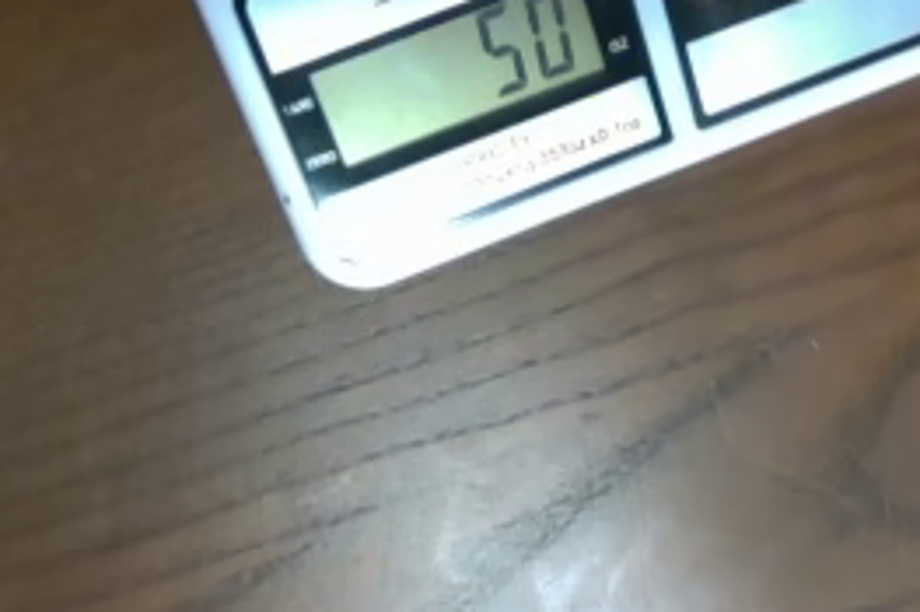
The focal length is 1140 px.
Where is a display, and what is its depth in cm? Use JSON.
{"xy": [512, 50], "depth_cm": 20.7}
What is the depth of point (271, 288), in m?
0.229
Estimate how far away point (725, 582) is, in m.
0.260
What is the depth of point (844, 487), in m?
0.260
